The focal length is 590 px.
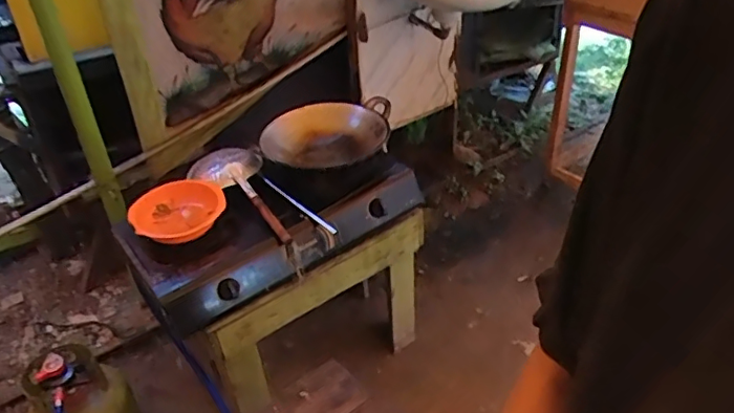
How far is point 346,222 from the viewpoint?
1.421 meters

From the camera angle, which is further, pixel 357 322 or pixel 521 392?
pixel 357 322

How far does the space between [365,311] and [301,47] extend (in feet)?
3.110

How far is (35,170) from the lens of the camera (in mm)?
2050

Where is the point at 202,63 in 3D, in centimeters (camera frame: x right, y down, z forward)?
(-52.1, -45.5, 188.0)

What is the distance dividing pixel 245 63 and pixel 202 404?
1097 millimetres

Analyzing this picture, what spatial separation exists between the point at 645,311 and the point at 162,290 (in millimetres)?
1118

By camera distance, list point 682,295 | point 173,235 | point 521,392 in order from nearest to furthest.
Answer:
point 682,295, point 521,392, point 173,235

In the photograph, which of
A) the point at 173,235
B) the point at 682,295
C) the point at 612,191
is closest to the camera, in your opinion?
the point at 682,295

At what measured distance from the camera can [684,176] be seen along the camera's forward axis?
0.272 metres

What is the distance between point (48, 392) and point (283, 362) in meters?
0.682

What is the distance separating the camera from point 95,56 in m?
1.693

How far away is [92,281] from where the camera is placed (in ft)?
7.060

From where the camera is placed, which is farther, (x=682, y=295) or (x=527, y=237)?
(x=527, y=237)

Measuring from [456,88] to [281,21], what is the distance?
0.822 meters

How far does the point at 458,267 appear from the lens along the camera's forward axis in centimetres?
216.9

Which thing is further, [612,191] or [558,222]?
[558,222]

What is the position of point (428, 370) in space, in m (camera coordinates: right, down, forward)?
(0.178, 0.476, 1.715)

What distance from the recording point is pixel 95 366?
1.594 meters

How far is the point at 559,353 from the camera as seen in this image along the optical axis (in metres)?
0.421

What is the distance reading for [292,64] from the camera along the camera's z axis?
6.819ft

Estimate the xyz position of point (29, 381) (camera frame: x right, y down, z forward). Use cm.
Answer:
(-88.2, 45.7, 154.9)

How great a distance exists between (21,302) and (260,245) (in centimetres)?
114.4
